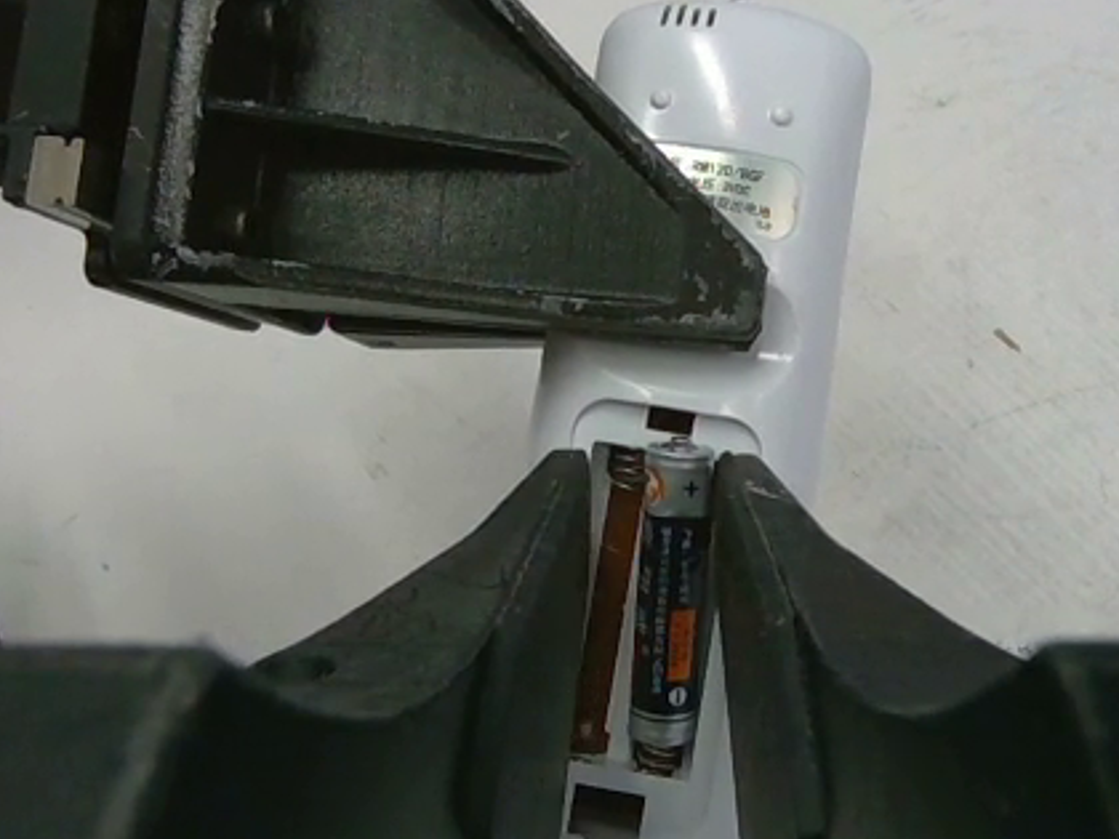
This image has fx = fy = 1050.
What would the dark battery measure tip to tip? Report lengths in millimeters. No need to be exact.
That's around 48 mm.
